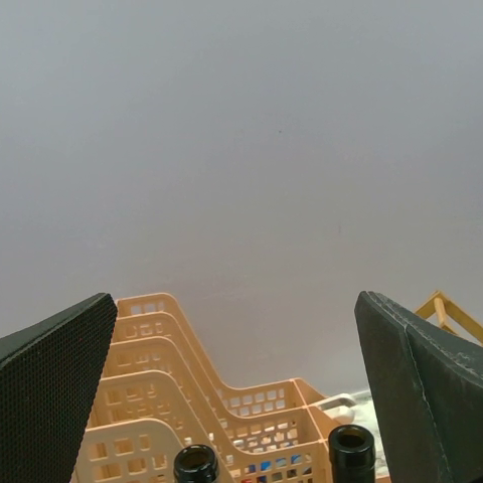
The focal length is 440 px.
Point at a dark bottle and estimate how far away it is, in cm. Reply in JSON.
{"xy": [350, 447], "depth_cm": 28.1}
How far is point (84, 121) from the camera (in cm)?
62.2
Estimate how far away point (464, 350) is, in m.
0.094
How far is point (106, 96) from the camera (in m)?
0.620
